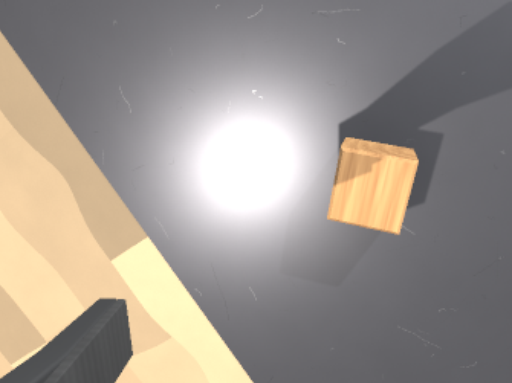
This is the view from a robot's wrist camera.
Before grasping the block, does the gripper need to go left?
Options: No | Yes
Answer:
No
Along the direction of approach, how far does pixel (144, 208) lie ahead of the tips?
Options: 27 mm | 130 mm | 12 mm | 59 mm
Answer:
130 mm
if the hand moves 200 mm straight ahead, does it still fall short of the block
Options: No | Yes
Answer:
No
